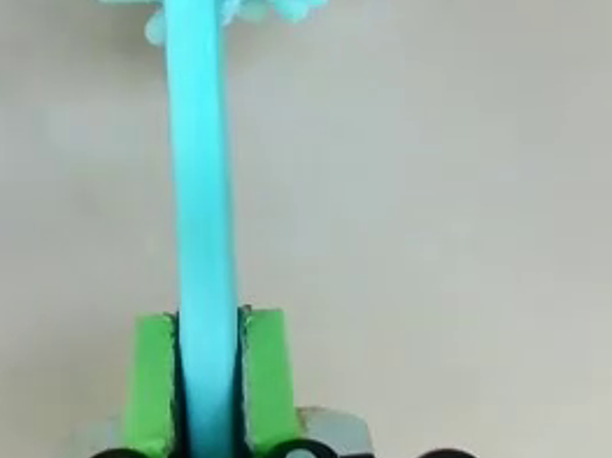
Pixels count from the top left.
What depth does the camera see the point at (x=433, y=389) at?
roughly 333 millimeters
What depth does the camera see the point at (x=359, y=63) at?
roughly 324 millimeters
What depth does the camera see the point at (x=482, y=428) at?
roughly 338 millimeters
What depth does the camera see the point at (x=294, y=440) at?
roughly 114 millimeters
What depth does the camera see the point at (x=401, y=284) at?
roughly 329 millimeters
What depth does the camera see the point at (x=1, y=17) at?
roughly 297 millimeters
